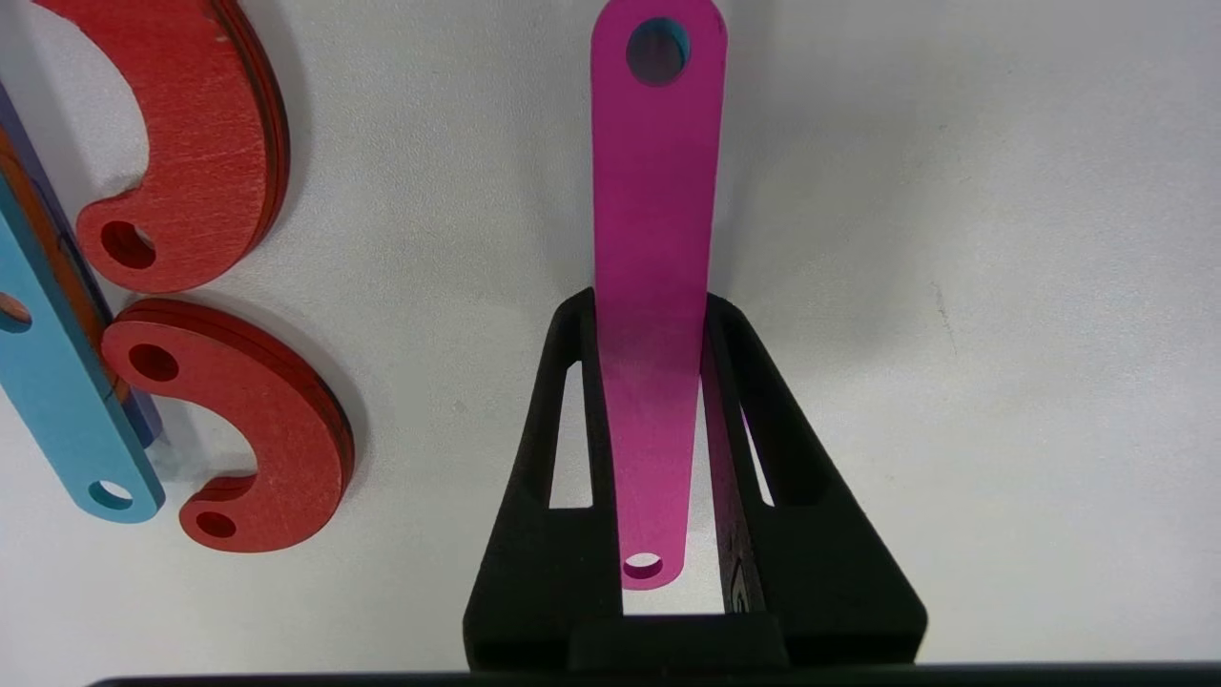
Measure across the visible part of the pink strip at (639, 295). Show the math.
True size ~ 1.9 cm
Opposite edges: (595, 295), (707, 295)
Apparent size = 707 - 595 = 112 px
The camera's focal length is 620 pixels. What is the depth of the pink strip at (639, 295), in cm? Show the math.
Distance = focal length * true size / apparent size = 620 * 1.9 / 112 = 10.5 cm
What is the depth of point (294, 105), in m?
0.11
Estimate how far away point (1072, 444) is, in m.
0.14
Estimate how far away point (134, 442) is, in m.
0.14
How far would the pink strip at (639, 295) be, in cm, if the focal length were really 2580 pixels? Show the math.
Distance = focal length * true size / apparent size = 2580 * 1.9 / 112 = 43.8 cm
